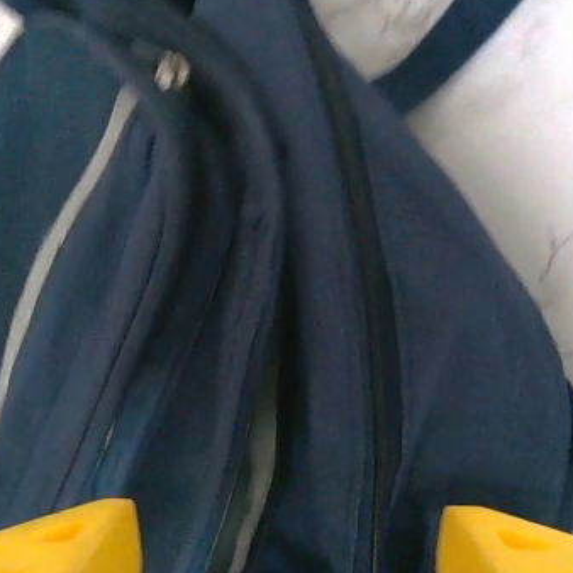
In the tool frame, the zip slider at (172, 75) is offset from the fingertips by 35 mm left, 45 mm up and 131 mm forward.
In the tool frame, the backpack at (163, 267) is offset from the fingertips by 33 mm left, 2 mm up and 89 mm forward.
